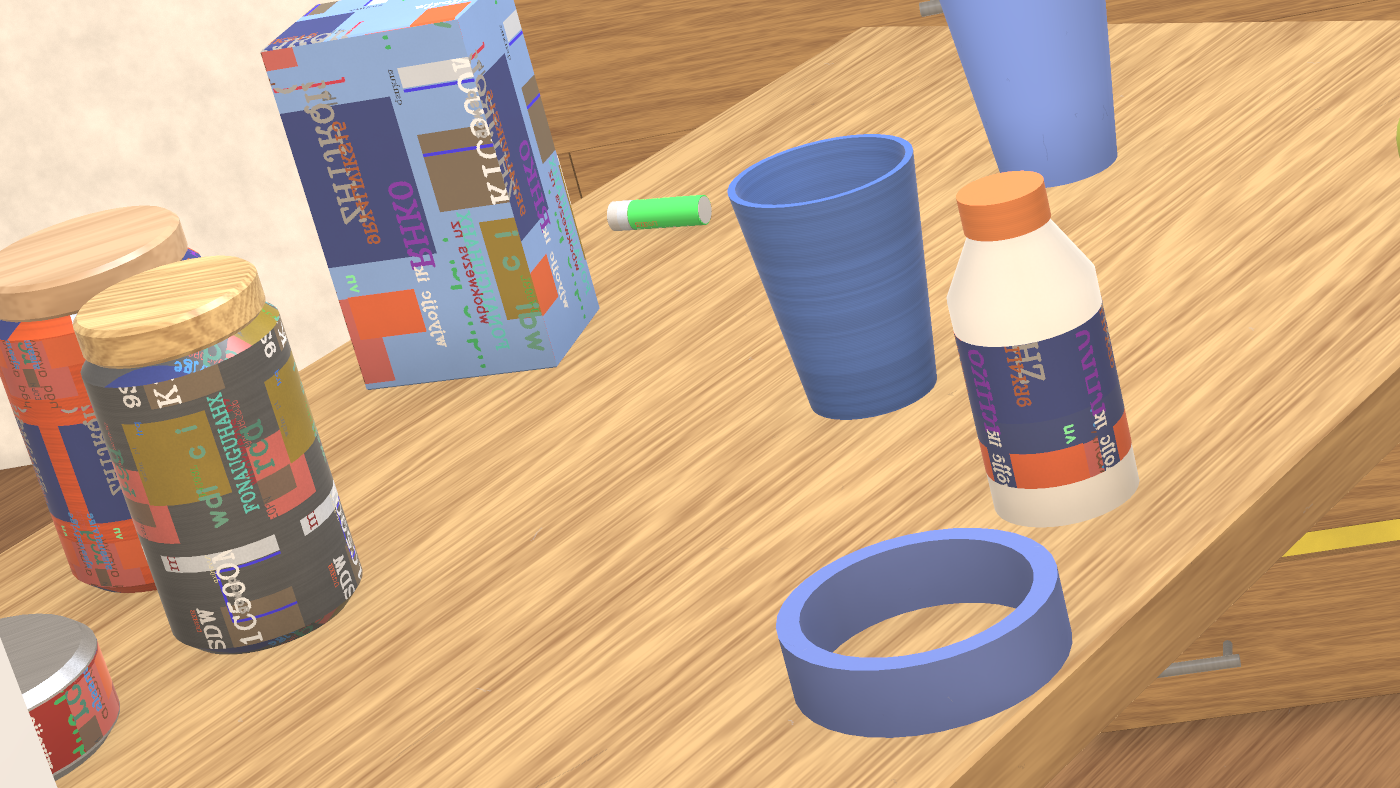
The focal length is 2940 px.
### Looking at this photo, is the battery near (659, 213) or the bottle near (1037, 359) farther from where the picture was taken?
the battery

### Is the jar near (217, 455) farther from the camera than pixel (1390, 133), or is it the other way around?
pixel (1390, 133)

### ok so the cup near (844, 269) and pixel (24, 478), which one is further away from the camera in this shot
pixel (24, 478)

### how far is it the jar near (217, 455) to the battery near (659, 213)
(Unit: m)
around 0.40 metres

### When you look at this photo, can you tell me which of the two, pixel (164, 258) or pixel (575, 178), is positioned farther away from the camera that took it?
pixel (575, 178)

